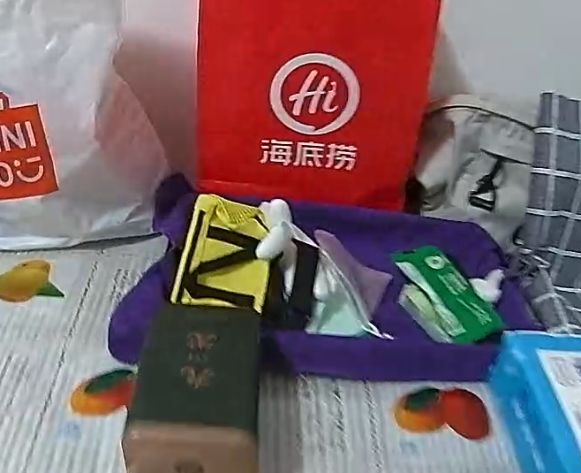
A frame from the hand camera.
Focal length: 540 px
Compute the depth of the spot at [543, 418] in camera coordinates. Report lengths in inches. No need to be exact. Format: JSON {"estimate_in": 13}
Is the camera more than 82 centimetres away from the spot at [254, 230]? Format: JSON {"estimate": false}
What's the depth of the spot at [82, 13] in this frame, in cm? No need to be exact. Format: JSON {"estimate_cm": 40}
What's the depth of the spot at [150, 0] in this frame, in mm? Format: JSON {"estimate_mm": 563}
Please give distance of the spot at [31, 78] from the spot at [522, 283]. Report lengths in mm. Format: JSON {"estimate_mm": 510}
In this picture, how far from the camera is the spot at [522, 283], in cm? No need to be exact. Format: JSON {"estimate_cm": 54}
